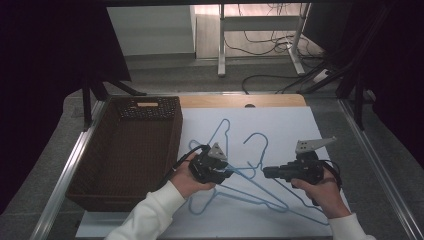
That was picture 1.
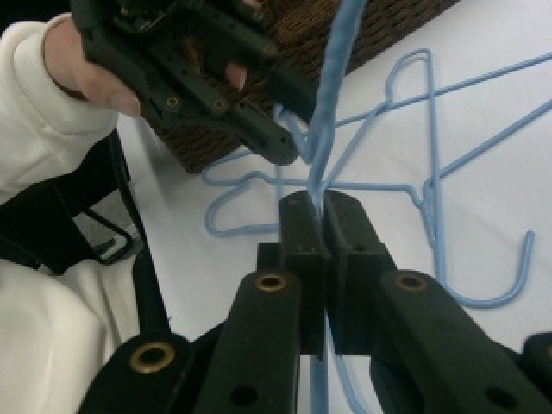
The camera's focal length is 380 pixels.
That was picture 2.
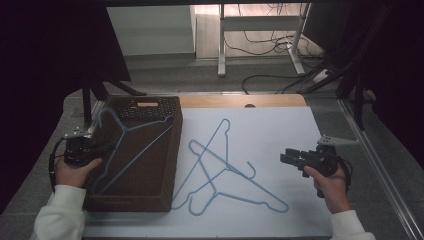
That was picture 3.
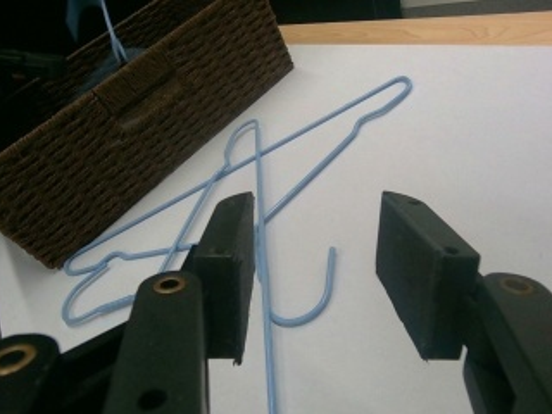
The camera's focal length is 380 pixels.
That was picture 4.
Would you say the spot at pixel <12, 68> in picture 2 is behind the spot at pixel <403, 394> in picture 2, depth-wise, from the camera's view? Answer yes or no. Yes
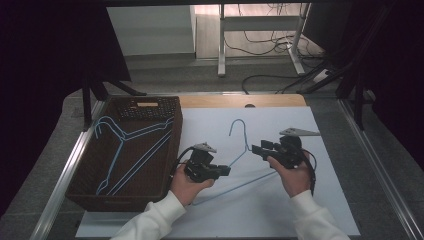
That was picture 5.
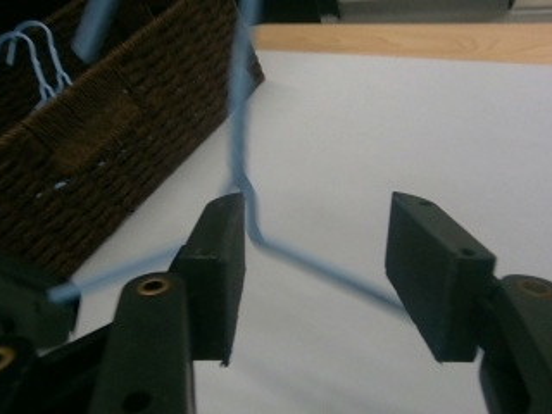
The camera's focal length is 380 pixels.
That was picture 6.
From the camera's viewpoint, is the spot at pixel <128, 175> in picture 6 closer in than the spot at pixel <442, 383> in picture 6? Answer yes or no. No
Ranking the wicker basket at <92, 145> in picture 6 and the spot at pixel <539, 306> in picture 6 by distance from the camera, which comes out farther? The wicker basket at <92, 145> in picture 6
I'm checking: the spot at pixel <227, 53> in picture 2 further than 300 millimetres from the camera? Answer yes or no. No
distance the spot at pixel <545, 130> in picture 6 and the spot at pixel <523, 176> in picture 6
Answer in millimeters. 47 millimetres
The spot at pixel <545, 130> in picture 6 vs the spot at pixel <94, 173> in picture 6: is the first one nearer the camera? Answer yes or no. Yes
